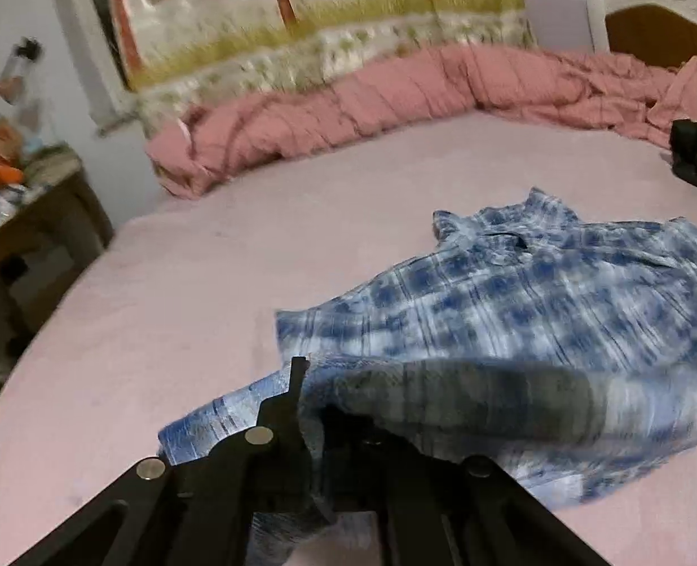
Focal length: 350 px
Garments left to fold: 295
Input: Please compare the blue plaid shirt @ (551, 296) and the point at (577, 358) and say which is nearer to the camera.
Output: The point at (577, 358).
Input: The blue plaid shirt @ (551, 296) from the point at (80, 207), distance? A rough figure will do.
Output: 161 cm.
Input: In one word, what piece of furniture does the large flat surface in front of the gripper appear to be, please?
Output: Bed
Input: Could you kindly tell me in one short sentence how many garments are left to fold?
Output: There are 295 garments left to fold.
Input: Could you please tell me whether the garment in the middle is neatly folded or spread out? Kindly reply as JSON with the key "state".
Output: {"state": "spread out"}
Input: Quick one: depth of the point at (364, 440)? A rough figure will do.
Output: 9 cm.
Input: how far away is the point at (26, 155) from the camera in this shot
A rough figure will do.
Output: 90 cm.
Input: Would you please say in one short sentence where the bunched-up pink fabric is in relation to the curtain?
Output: The bunched-up pink fabric is below the patterned curtain, along the far edge of the flat surface.
